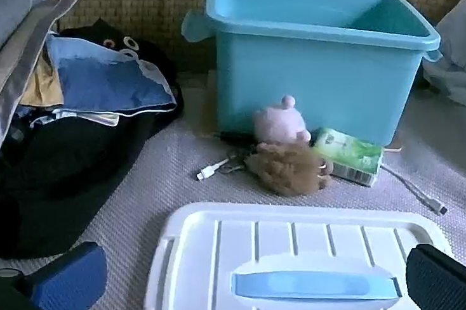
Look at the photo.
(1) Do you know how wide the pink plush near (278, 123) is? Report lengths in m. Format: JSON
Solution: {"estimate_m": 0.053}
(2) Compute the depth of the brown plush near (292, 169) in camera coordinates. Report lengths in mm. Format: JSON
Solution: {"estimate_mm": 463}
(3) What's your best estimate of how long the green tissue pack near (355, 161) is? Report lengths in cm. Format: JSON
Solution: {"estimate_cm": 7.6}
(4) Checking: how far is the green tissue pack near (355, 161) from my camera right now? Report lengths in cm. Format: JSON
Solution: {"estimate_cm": 49.9}
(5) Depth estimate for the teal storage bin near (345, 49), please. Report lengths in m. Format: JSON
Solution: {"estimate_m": 0.485}
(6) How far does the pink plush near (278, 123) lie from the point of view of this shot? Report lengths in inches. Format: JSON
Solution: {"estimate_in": 19.1}
